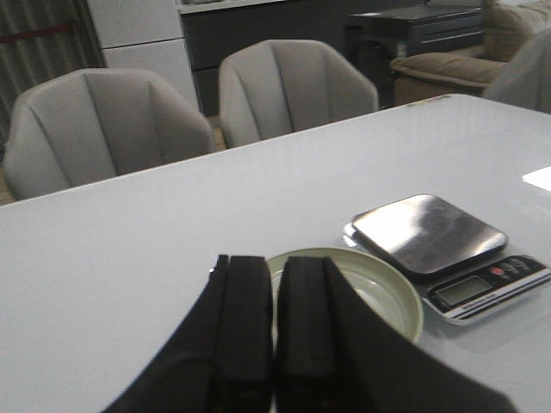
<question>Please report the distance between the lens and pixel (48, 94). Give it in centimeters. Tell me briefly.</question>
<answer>Depth: 104.6 cm.</answer>
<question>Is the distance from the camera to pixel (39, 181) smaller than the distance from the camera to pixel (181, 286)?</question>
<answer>Nope.</answer>
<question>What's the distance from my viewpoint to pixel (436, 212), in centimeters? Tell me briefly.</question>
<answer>Depth: 54.7 cm.</answer>
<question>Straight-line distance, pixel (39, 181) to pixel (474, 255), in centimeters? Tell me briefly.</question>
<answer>Close to 93.0 cm.</answer>
